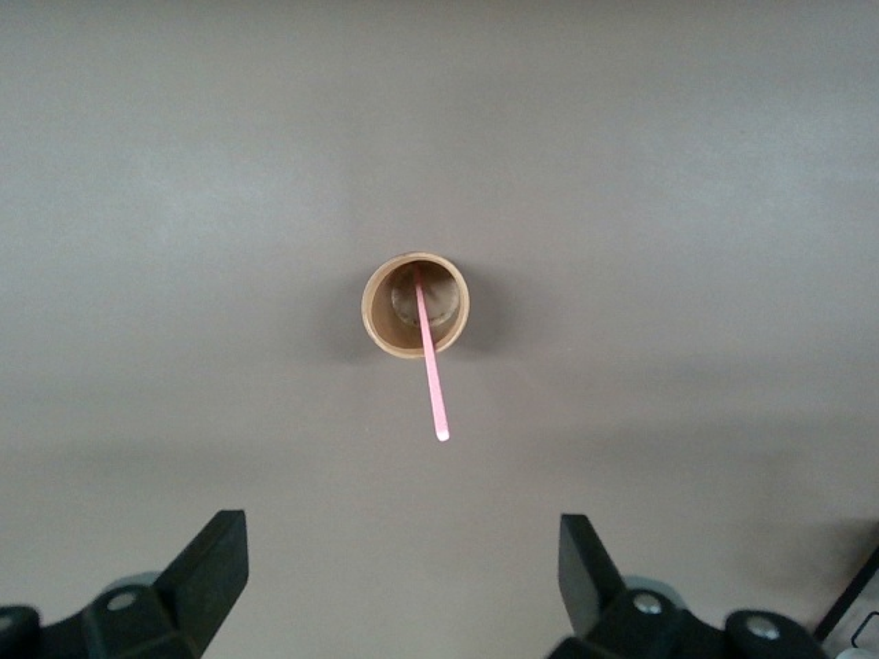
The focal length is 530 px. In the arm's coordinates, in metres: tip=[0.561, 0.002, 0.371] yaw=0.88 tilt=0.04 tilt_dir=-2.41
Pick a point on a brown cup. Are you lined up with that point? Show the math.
Brown cup: at (447, 305)
Where the gripper would land: (443, 350)
Gap right in the picture: about 0.004 m
Gap up in the picture: about 0.045 m
Picture right, in the arm's axes = (cos(yaw), sin(yaw)) = (cos(0.88), sin(0.88)) = (0.637, 0.771)
Picture up, in the arm's axes = (-sin(yaw), cos(yaw)) = (-0.771, 0.637)
Move = gap right * picture right + gap up * picture up = 0.004 * (0.637, 0.771) + 0.045 * (-0.771, 0.637) = (-0.032, 0.032) m
Goal = tip + move = (0.561, 0.002) + (-0.032, 0.032) = (0.529, 0.034) m
Length of the move = sqrt((-0.032)^2 + 0.032^2) = 0.045 m
Lined up (within 0.02 m)? 0.045 >= 0.02, so no
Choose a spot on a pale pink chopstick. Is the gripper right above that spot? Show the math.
Pale pink chopstick: at (441, 422)
Where the gripper would land: (443, 350)
Gap right in the picture: about 0.005 m
Gap up in the picture: about -0.018 m
Picture right, in the arm's axes = (cos(yaw), sin(yaw)) = (cos(0.88), sin(0.88)) = (0.637, 0.771)
Picture up, in the arm's axes = (-sin(yaw), cos(yaw)) = (-0.771, 0.637)
Move = gap right * picture right + gap up * picture up = 0.005 * (0.637, 0.771) + (-0.018) * (-0.771, 0.637) = (0.017, -0.008) m
Goal = tip + move = (0.561, 0.002) + (0.017, -0.008) = (0.578, -0.006) m
Length of the move = sqrt(0.017^2 + (-0.008)^2) = 0.019 m
Lined up (within 0.02 m)? 0.019 < 0.02, so yes
